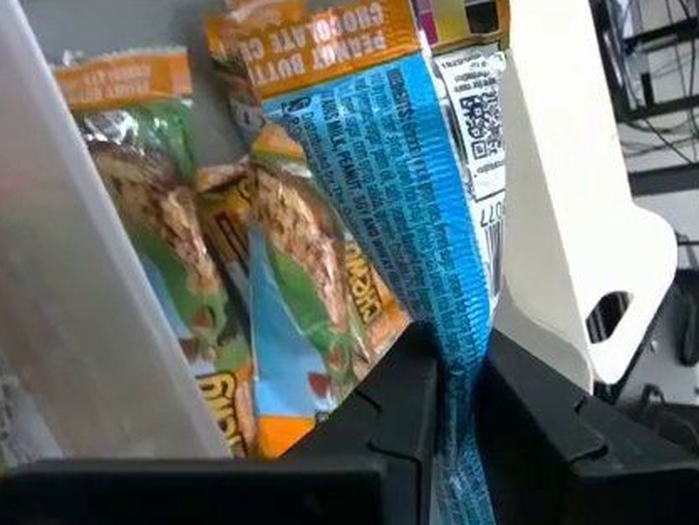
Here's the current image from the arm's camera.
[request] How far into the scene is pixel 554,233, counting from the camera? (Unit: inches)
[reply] 7.6 in
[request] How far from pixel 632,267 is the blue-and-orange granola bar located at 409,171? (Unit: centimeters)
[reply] 23.7 cm
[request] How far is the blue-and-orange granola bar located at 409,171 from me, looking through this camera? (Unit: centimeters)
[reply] 7.6 cm
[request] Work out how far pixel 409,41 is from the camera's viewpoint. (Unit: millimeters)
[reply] 76 mm
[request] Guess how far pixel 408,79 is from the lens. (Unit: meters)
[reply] 0.073 m
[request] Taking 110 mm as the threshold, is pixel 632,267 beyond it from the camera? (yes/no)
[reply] Yes
